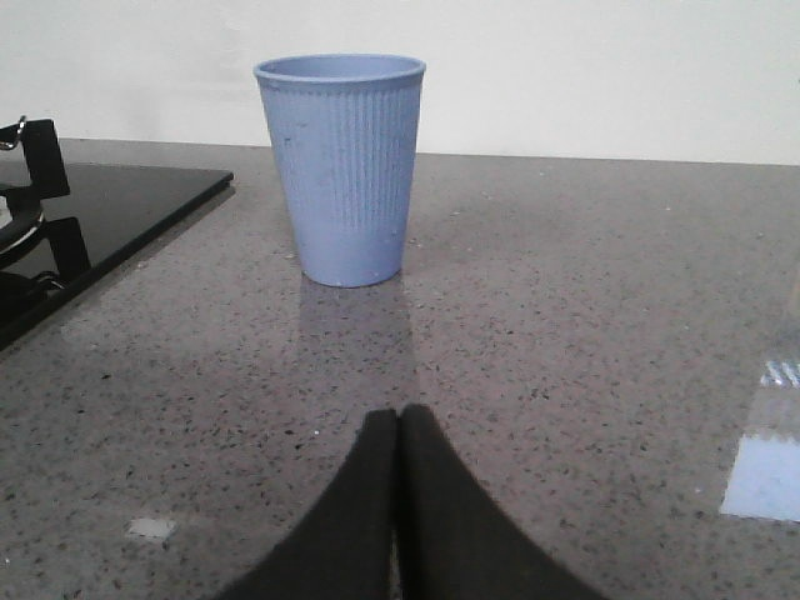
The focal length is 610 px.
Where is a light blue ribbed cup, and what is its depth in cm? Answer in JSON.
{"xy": [343, 111], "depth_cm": 26.8}
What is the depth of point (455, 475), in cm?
8.2
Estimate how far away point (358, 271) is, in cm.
31.8
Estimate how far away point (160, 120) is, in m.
0.584
